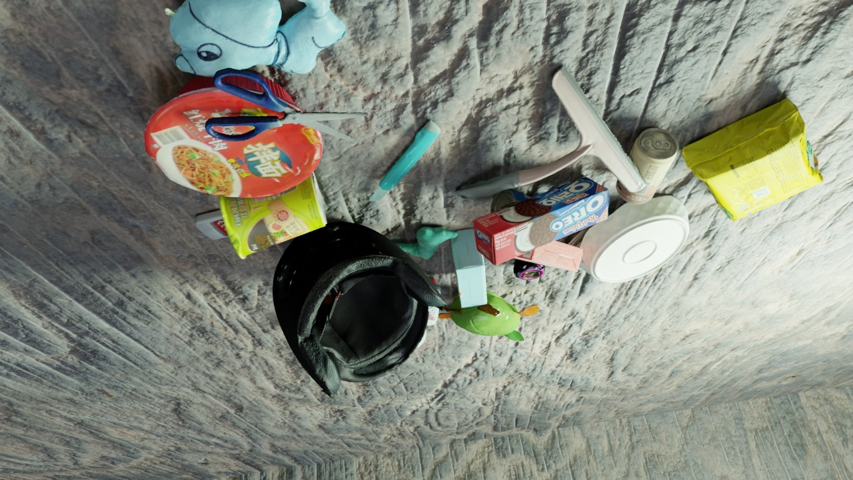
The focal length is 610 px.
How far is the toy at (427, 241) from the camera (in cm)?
103.6
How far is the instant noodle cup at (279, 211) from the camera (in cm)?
82.4
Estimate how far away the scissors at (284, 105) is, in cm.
63.2
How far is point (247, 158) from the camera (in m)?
0.669
